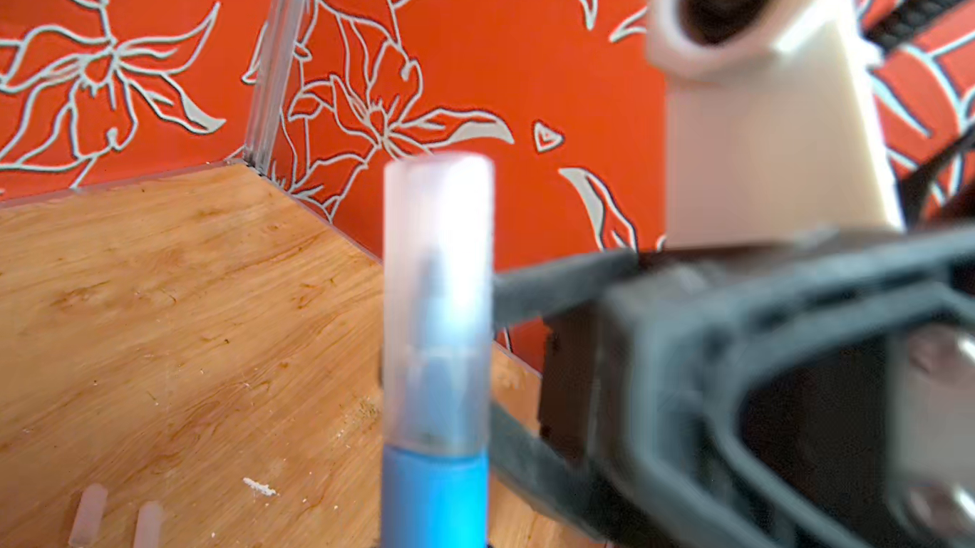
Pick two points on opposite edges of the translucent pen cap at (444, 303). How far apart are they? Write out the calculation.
Real span: about 1.4 cm
Edge pixels: (384, 303), (491, 304)
Span in the image = sqrt((491 - 384)^2 + (304 - 303)^2) = 107 px
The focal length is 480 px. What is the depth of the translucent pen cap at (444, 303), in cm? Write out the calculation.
Depth = focal length * real span / span in the image = 480 * 1.4 / 107 = 6.3 cm
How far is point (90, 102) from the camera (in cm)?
57.6
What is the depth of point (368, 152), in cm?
77.3
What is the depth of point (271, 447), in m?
0.43
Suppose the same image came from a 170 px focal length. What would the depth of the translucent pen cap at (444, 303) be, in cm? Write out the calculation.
Depth = focal length * real span / span in the image = 170 * 1.4 / 107 = 2.2 cm
